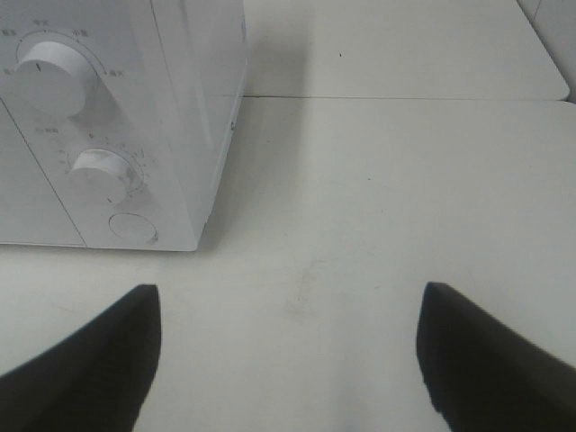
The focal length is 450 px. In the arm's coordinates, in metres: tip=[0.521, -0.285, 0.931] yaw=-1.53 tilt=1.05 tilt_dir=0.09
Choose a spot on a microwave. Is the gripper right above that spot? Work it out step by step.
Microwave: at (122, 90)
Spot straight below the gripper: below the picture
Offset right in the picture ≈ -0.096 m
Offset up in the picture ≈ 0.158 m
Picture right, in the arm's axes = (cos(yaw), sin(yaw)) = (cos(-1.53), sin(-1.53)) = (0.041, -0.999)
Picture up, in the arm's axes = (-sin(yaw), cos(yaw)) = (0.999, 0.041)
Move = offset right × picture right + offset up × picture up = -0.096 × (0.041, -0.999) + 0.158 × (0.999, 0.041) = (0.154, 0.102) m
Target = tip + move = (0.521, -0.285) + (0.154, 0.102) = (0.675, -0.183) m
Length of the move = √(0.154² + 0.102²) = 0.185 m
Lined up (within 0.02 m)? 0.185 ≥ 0.02, so no
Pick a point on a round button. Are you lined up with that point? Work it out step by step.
Round button: at (135, 229)
Spot straight below the gripper: below the picture
Offset right in the picture ≈ -0.128 m
Offset up in the picture ≈ 0.151 m
Picture right, in the arm's axes = (cos(yaw), sin(yaw)) = (cos(-1.53), sin(-1.53)) = (0.041, -0.999)
Picture up, in the arm's axes = (-sin(yaw), cos(yaw)) = (0.999, 0.041)
Move = offset right × picture right + offset up × picture up = -0.128 × (0.041, -0.999) + 0.151 × (0.999, 0.041) = (0.146, 0.134) m
Target = tip + move = (0.521, -0.285) + (0.146, 0.134) = (0.667, -0.151) m
Length of the move = √(0.146² + 0.134²) = 0.198 m
Lined up (within 0.02 m)? 0.198 ≥ 0.02, so no
